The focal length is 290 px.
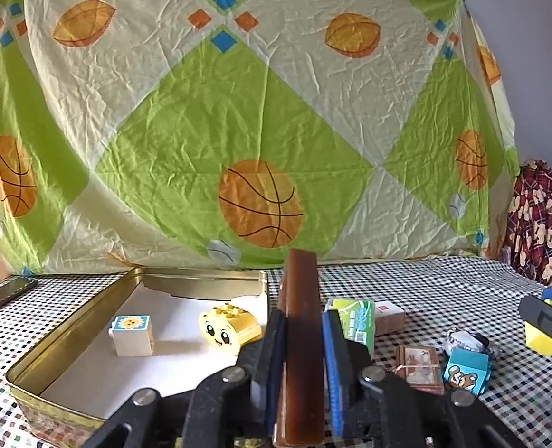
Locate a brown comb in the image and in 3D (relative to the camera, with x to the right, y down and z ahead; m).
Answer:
(303,348), at (0.011, 0.050, 0.109)

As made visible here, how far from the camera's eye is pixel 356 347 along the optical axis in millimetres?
88

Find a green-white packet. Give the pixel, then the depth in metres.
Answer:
(355, 317), 0.272 metres

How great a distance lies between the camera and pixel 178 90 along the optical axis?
1.478 feet

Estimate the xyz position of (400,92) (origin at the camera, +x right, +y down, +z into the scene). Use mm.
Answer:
(265, -295, 550)

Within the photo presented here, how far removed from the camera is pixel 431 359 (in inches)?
8.75

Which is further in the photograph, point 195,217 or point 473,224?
point 473,224

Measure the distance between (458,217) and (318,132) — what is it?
414 millimetres

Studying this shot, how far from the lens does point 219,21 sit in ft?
1.459

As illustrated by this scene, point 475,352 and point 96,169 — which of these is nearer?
point 475,352

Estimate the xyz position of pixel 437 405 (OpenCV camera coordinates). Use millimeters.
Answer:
(44, 50, 60)

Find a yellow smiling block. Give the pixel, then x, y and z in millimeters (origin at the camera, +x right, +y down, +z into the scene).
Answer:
[230, 328], at (-44, 96, 255)

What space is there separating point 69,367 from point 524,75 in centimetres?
134.2

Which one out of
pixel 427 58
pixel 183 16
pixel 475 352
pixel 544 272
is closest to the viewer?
pixel 475 352

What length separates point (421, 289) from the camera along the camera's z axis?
0.450 meters

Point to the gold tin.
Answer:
(51, 377)

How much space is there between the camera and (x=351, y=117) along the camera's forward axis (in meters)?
0.532

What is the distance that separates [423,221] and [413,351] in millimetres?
435

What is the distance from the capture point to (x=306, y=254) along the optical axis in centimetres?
15.7

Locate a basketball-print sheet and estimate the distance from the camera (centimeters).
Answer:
[236, 120], 48.3 centimeters

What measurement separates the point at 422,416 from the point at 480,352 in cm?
21.9

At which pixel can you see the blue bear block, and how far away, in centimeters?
[466,369], 18.2 centimeters

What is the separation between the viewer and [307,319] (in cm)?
11.9
